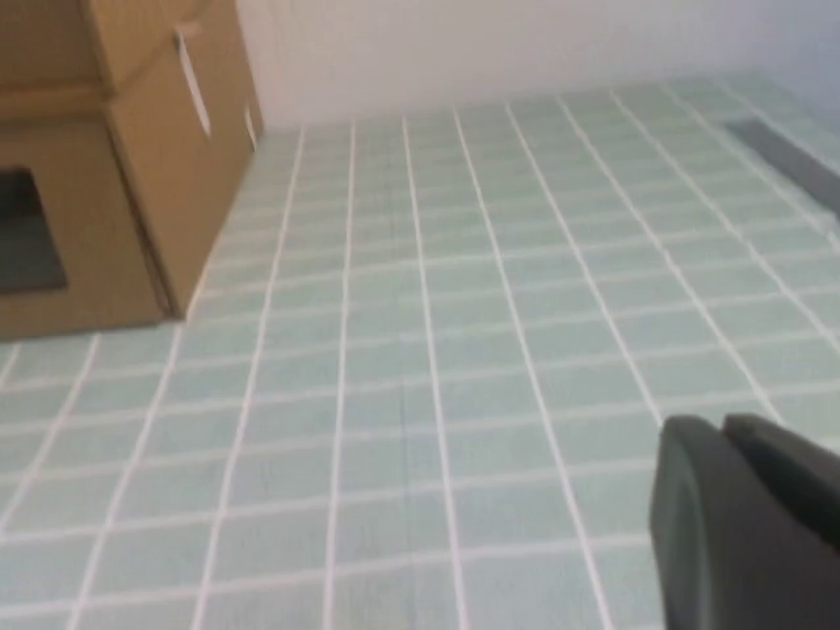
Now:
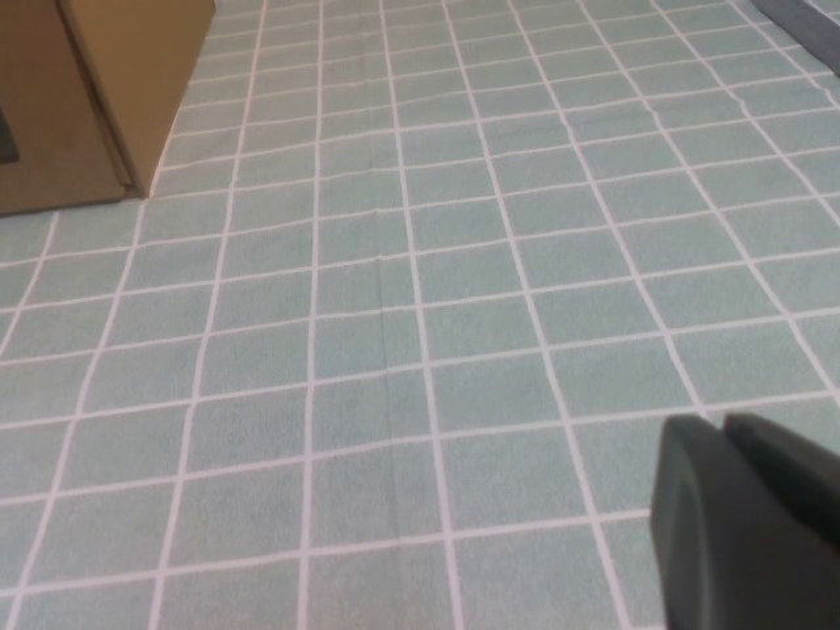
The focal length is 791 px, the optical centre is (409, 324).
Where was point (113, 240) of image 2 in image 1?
[150, 361]
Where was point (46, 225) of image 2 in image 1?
[87, 346]
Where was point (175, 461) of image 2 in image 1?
[199, 578]
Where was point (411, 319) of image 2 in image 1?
[432, 441]
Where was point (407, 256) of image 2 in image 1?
[429, 380]
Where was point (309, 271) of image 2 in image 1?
[335, 392]
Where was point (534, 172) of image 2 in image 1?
[551, 303]
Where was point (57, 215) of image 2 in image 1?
[98, 337]
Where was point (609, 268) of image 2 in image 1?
[624, 396]
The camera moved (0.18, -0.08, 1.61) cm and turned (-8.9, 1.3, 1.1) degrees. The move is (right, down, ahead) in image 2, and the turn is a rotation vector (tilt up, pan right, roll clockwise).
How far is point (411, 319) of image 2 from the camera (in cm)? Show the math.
In image 1: (432, 441)
Lens distortion: small
Without the rotation = (432, 441) rotated by (8.9, -1.3, -1.1) degrees = (415, 317)
Shift in x = 415 - 411 = 4 px, too small to triangulate
Depth by eye: about 34.1 cm
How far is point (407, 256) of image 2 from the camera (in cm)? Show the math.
In image 1: (429, 380)
Lens distortion: small
Without the rotation = (429, 380) rotated by (8.9, -1.3, -1.1) degrees = (411, 257)
Shift in x = 411 - 407 = 4 px, too small to triangulate
Depth by eye: about 37.6 cm
